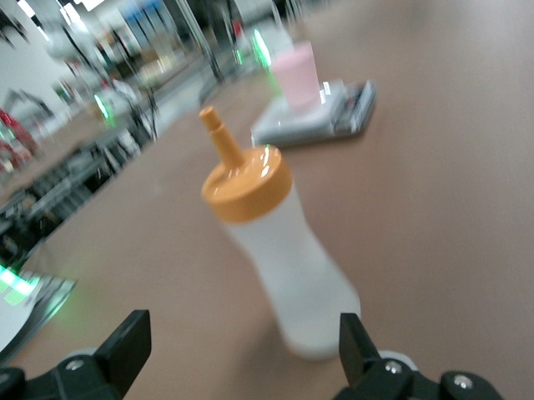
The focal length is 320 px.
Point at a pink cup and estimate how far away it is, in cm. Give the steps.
Location: (298, 75)
Edges: (287, 50), (313, 103)
Size in the image = √((313 − 287)² + (103 − 50)²) = 59 px
True size ≈ 10.0 cm
Depth = focal length × true size ÷ size in the image = 320 × 10.0 ÷ 59 = 54.2 cm
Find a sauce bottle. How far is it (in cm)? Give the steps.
Location: (280, 259)
Edges: (240, 249), (304, 214)
Size in the image = √((304 − 240)² + (249 − 214)²) = 73 px
True size ≈ 4.6 cm
Depth = focal length × true size ÷ size in the image = 320 × 4.6 ÷ 73 = 20.2 cm
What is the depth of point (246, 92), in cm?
91.9
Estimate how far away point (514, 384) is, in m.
0.193
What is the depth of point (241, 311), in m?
0.320
